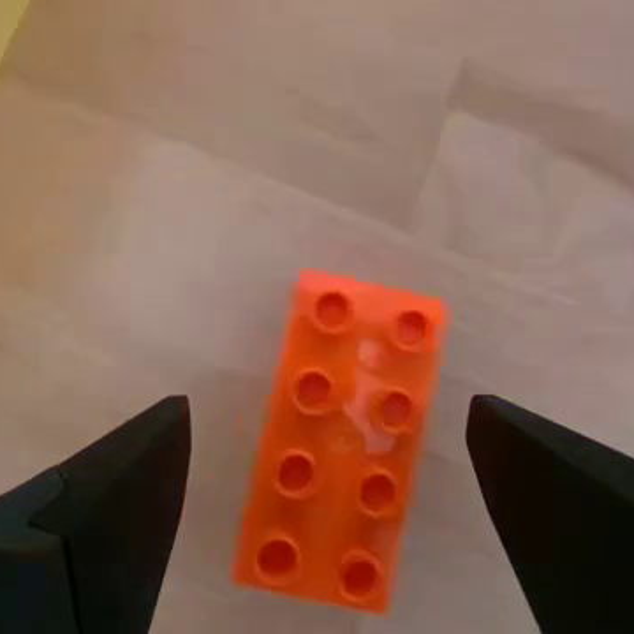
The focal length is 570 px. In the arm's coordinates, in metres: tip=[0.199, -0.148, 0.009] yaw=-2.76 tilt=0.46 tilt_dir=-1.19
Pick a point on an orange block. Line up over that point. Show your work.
Orange block: pixel (346, 439)
Where the gripper would land: (328, 417)
Gap right in the image ≈ 0.003 m
Gap up in the image ≈ -0.003 m
Image right, in the arm's axes = (cos(yaw), sin(yaw)) = (cos(-2.76), sin(-2.76)) = (-0.928, -0.372)
Image up, in the arm's axes = (-sin(yaw), cos(yaw)) = (0.372, -0.928)
Move = gap right × image right + gap up × image up = 0.003 × (-0.928, -0.372) + (-0.003) × (0.372, -0.928) = (-0.004, 0.002) m
New position = tip + move = (0.199, -0.148) + (-0.004, 0.002) = (0.195, -0.146) m
Distance to move = √((-0.004)² + 0.002²) = 0.004 m
Already lined up (within 0.02 m)? 0.004 < 0.02, so yes
